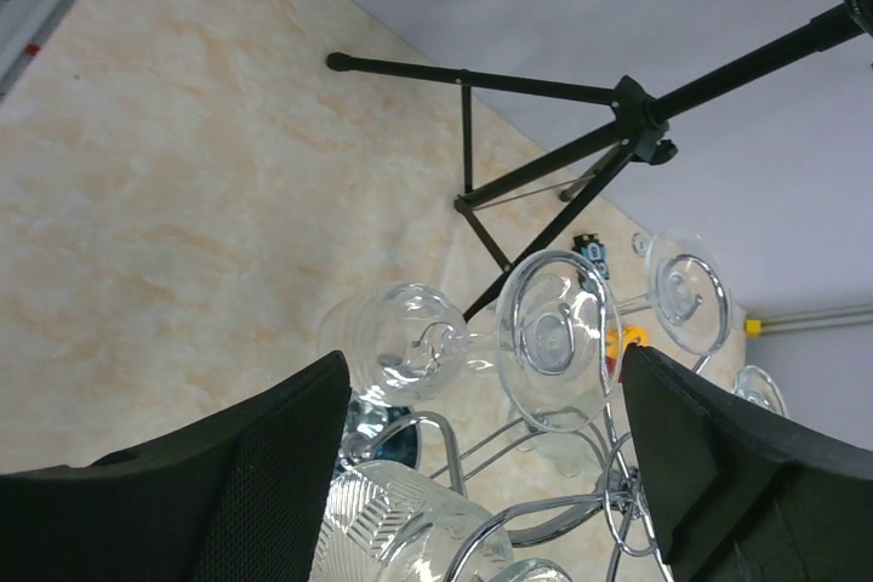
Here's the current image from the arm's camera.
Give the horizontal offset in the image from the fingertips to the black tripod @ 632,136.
11.0 cm right

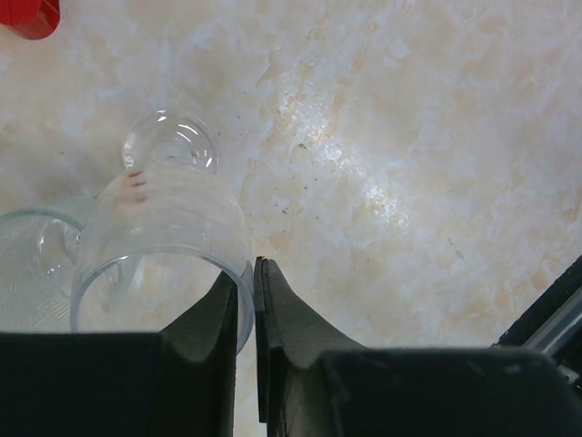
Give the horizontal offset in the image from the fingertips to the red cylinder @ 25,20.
14.1 cm left

